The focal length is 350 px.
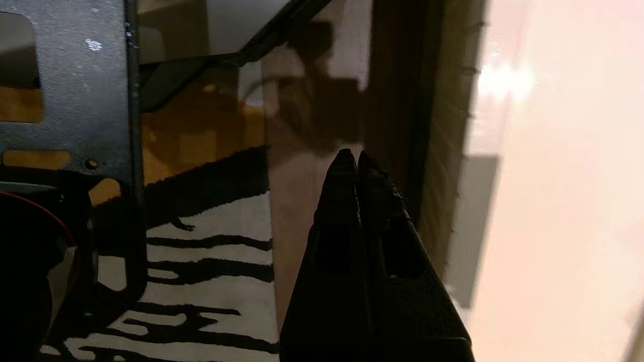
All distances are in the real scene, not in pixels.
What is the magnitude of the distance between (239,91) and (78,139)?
1.366ft

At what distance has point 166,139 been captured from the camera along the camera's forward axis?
2.121ft

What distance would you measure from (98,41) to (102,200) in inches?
3.54

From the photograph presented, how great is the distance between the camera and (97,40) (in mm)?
188

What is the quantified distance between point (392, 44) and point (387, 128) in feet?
0.427

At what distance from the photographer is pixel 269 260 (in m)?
0.690

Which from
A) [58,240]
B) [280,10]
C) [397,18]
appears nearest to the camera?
[58,240]

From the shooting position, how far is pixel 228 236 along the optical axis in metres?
0.689

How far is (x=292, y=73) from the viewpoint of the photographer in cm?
57.6

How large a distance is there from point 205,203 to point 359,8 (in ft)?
1.422

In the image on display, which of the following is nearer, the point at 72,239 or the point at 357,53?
the point at 72,239

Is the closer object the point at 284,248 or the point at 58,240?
the point at 58,240

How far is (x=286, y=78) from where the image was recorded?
0.580 m

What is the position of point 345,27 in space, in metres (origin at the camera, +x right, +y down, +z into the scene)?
(0.035, -0.234, 0.544)

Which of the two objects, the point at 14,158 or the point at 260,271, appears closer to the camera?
the point at 14,158

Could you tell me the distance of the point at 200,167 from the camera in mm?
653

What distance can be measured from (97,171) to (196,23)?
0.198 metres

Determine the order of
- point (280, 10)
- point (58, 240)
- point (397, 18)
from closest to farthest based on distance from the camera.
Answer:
point (58, 240) < point (280, 10) < point (397, 18)

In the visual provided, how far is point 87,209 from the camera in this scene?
8.34 inches

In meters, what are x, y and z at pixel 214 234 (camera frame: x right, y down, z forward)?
(-0.209, 0.104, 0.692)

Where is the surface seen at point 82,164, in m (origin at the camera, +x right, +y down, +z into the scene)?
(-0.139, -0.009, 0.206)

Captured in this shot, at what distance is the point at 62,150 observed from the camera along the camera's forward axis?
0.202 m

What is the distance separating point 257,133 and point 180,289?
1.262 feet
